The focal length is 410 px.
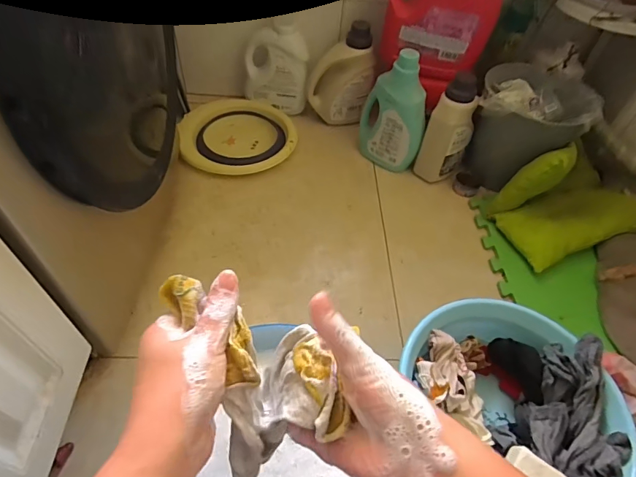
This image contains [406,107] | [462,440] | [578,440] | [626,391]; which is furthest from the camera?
[406,107]

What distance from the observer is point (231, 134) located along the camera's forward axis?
112.8 cm

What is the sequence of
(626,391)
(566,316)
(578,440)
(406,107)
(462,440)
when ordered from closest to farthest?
(462,440)
(578,440)
(626,391)
(566,316)
(406,107)

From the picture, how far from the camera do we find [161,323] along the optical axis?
0.27m

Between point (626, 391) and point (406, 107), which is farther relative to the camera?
point (406, 107)

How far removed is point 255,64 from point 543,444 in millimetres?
1084

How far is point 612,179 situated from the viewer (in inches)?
43.53

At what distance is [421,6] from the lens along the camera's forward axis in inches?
37.07

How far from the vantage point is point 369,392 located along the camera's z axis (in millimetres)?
245

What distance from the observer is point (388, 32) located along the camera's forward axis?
1.02m

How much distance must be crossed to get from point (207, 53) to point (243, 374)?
1.13 metres

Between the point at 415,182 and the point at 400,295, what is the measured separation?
374 millimetres

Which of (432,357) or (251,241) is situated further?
(251,241)

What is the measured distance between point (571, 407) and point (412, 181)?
0.64 metres

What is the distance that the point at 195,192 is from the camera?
0.98 m

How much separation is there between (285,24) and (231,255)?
61.2 centimetres

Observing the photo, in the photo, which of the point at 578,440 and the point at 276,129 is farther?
the point at 276,129

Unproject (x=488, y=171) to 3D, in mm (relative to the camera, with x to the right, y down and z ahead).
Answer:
(460, -181, 1102)

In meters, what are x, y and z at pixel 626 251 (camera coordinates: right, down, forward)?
(0.744, 0.032, 0.988)

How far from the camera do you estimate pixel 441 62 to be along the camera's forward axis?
1.02 metres

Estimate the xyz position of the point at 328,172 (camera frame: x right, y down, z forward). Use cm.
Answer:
(2.9, -17.3, 107.6)

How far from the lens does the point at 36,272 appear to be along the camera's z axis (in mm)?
497

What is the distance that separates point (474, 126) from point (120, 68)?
2.674 ft
